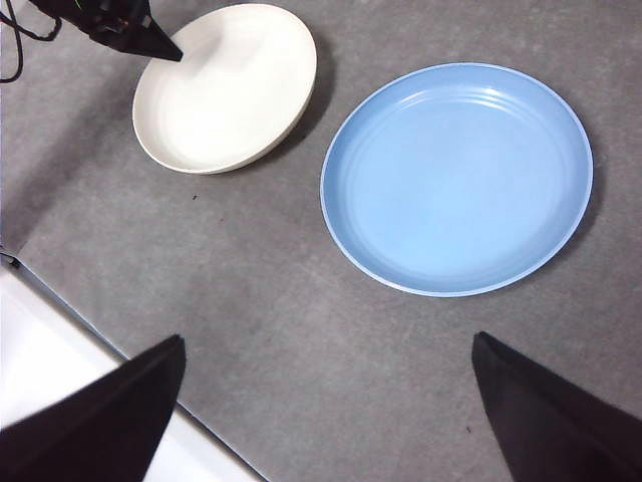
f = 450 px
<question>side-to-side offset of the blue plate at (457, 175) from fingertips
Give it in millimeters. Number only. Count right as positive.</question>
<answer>104</answer>
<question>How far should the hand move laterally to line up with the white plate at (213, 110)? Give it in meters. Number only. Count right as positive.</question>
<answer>-0.120</answer>
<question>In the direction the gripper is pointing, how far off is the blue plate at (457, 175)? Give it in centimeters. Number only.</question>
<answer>25.6</answer>
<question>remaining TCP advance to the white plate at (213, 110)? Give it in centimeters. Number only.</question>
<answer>38.4</answer>
